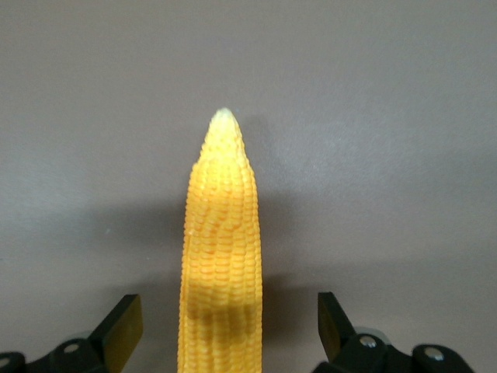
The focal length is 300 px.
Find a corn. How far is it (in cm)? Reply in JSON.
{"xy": [220, 338], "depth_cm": 16.1}
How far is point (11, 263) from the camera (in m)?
0.206
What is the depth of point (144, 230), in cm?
20.3
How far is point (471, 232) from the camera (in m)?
0.194
